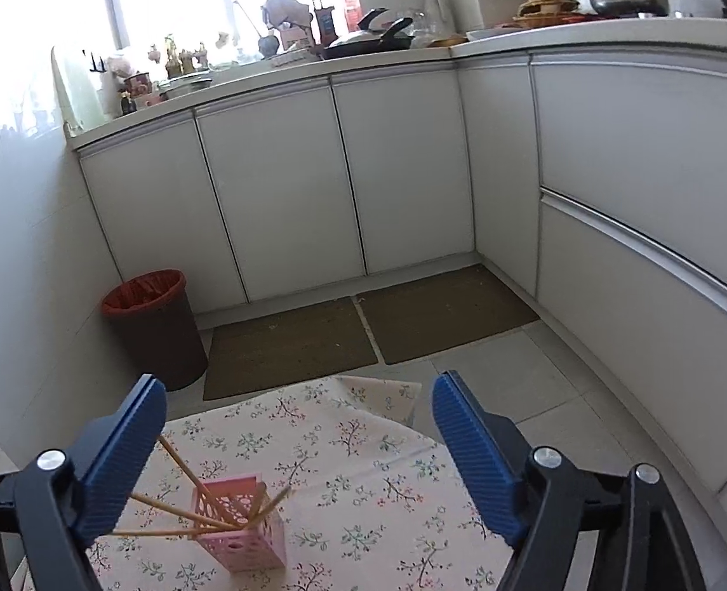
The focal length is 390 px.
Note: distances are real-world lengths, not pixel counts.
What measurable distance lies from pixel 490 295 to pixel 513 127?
551 mm

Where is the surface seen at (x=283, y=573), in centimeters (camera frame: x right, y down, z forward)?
(-7.4, 30.9, 34.7)

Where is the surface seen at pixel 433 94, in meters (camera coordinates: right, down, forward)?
(0.232, -0.601, 1.072)

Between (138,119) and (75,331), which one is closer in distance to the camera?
(75,331)

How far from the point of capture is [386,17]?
1223mm

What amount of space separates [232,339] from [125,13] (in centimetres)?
156.1

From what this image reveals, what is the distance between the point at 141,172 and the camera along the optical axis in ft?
3.22

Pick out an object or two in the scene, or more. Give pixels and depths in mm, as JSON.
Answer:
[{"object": "pink perforated holder", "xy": [246, 536], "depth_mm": 309}]

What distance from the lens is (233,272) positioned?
1202 mm

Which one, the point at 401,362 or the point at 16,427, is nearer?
the point at 16,427

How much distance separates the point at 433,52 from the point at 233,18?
95.8cm

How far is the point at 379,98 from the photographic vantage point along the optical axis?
1048 millimetres

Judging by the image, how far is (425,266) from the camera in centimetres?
137.1

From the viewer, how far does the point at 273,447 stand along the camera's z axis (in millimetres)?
510

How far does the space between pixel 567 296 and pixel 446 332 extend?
0.38 metres

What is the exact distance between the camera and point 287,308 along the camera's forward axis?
1327 millimetres

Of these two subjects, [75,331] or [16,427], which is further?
[75,331]

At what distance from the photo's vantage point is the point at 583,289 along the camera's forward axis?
2.641ft
